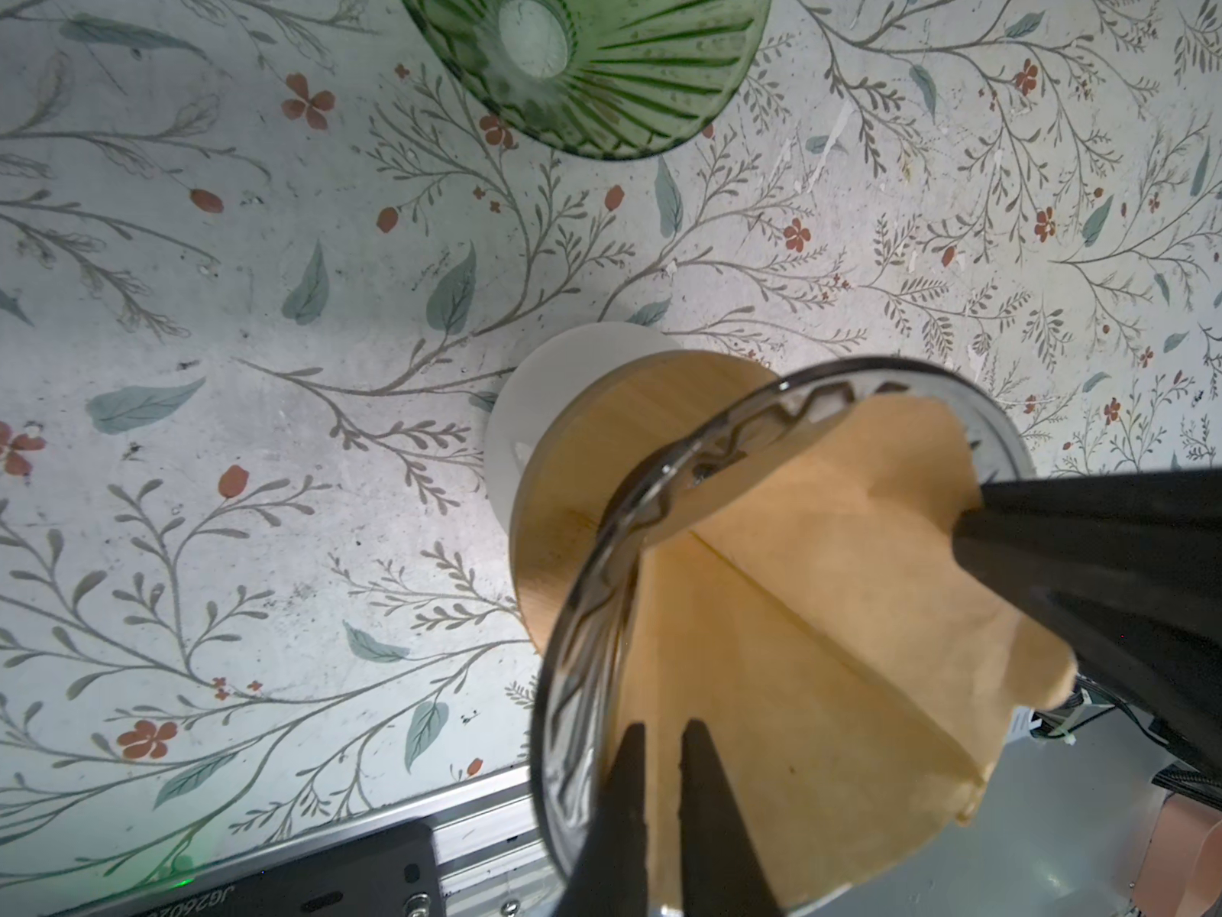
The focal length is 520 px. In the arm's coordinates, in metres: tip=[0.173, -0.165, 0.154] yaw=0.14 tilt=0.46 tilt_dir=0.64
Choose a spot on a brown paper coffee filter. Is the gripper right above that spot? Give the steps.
Brown paper coffee filter: pixel (854, 666)
Going straight down, the gripper lands at: (524, 502)
Offset right in the picture ≈ 0.059 m
Offset up in the picture ≈ -0.006 m
Picture right, in the arm's axes = (cos(yaw), sin(yaw)) = (cos(0.14), sin(0.14)) = (0.990, 0.140)
Picture up, in the arm's axes = (-sin(yaw), cos(yaw)) = (-0.140, 0.990)
Move = offset right × picture right + offset up × picture up = 0.059 × (0.990, 0.140) + (-0.006) × (-0.140, 0.990) = (0.059, 0.002) m
New position = tip + move = (0.173, -0.165) + (0.059, 0.002) = (0.232, -0.163) m
Distance to move = √(0.059² + 0.002²) = 0.059 m
Lined up (within 0.02 m)? 0.059 ≥ 0.02, so no
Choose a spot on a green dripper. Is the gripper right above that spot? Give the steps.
Green dripper: pixel (579, 74)
Going straight down, the gripper lands at: (524, 502)
Offset right in the picture ≈ 0.025 m
Offset up in the picture ≈ 0.148 m
Picture right, in the arm's axes = (cos(yaw), sin(yaw)) = (cos(0.14), sin(0.14)) = (0.990, 0.140)
Picture up, in the arm's axes = (-sin(yaw), cos(yaw)) = (-0.140, 0.990)
Move = offset right × picture right + offset up × picture up = 0.025 × (0.990, 0.140) + 0.148 × (-0.140, 0.990) = (0.004, 0.150) m
New position = tip + move = (0.173, -0.165) + (0.004, 0.150) = (0.177, -0.015) m
Distance to move = √(0.004² + 0.150²) = 0.150 m
Lined up (within 0.02 m)? 0.150 ≥ 0.02, so no
